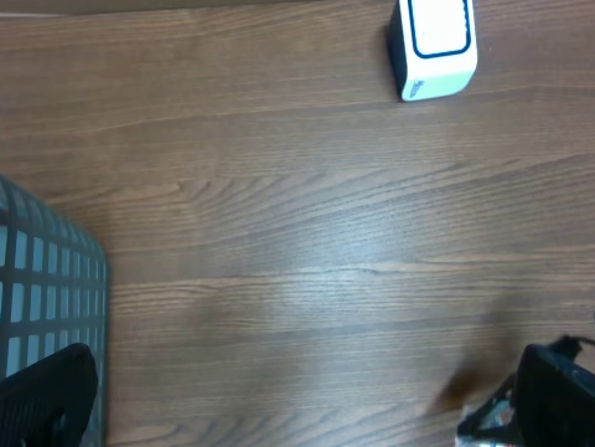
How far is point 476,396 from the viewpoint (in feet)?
1.54

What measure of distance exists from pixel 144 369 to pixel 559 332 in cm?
50.0

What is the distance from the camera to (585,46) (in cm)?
56.5

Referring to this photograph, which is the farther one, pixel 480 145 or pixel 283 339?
pixel 480 145

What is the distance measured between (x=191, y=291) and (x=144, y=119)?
235 mm

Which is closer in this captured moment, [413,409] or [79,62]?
[413,409]

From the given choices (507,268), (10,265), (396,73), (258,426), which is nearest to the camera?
(10,265)

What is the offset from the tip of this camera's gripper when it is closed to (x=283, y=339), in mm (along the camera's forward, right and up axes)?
(383, -16, -104)

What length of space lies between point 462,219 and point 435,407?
0.23 metres

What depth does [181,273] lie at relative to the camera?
0.49 m

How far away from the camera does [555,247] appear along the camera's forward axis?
50.7 cm

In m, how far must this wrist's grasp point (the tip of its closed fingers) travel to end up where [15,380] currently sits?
0.06

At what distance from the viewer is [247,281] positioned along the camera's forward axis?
1.612 feet

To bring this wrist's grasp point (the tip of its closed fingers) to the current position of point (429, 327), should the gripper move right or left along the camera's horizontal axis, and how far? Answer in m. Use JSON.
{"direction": "right", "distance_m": 0.160}

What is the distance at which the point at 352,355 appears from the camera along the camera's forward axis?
18.74 inches

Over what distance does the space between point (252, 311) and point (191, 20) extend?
0.41 meters

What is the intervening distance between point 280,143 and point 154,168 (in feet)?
0.55

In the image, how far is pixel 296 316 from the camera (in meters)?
0.48

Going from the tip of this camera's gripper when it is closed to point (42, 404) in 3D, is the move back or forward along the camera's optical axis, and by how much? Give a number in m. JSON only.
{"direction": "back", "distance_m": 0.018}

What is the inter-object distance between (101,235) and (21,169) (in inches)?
5.51

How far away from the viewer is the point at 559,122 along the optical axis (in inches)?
21.31

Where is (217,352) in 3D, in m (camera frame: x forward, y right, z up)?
(0.474, -0.094, -0.151)

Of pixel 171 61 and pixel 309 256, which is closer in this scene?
pixel 309 256

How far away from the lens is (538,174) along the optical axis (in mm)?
526

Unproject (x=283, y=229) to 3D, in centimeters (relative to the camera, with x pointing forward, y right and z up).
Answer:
(50.5, -1.8, -0.7)

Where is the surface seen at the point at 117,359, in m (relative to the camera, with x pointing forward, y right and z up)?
(0.469, -0.212, -0.159)

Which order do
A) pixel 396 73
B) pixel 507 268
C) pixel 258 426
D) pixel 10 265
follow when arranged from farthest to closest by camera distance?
pixel 396 73, pixel 507 268, pixel 258 426, pixel 10 265
